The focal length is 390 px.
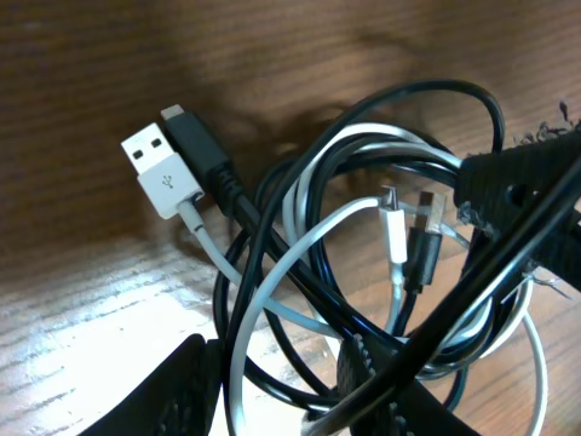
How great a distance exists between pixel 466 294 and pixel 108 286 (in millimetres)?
101

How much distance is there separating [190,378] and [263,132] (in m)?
0.085

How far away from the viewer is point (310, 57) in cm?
13.3

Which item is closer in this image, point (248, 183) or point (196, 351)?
point (196, 351)

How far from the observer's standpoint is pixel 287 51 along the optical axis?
0.425 feet

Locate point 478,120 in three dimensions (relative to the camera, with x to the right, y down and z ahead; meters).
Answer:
(0.082, -0.043, 0.173)

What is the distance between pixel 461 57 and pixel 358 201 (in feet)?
0.267

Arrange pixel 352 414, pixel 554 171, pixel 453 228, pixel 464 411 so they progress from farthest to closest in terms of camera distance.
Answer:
pixel 464 411 → pixel 453 228 → pixel 554 171 → pixel 352 414

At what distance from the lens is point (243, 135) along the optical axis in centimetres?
12.9

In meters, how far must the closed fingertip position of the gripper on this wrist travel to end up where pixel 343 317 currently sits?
0.027

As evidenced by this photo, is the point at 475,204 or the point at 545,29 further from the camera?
the point at 545,29

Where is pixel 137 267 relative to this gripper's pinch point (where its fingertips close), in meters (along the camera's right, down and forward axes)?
(-0.045, -0.018, 0.027)

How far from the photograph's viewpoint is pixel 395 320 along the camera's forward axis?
0.135 m

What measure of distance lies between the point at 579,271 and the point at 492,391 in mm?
160

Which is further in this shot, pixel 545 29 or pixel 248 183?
pixel 545 29

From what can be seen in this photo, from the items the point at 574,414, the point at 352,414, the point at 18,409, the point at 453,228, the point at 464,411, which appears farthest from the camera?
the point at 574,414

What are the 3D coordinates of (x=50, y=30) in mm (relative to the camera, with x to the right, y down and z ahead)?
(-63, -49, 100)

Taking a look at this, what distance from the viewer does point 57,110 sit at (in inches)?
4.12

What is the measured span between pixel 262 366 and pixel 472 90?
0.135 m

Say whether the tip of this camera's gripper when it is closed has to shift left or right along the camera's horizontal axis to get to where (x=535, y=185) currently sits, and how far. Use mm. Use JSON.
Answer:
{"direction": "right", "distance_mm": 64}

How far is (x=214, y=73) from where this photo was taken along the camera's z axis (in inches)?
4.76

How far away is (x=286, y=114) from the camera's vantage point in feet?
0.439

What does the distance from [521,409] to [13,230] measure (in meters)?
0.276

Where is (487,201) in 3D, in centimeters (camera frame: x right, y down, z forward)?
(5.4, -0.5, 10.9)

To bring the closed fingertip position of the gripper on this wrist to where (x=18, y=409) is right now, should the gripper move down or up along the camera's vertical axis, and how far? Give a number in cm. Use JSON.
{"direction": "down", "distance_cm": 2.4}

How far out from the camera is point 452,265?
184 mm

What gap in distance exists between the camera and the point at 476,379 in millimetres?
212
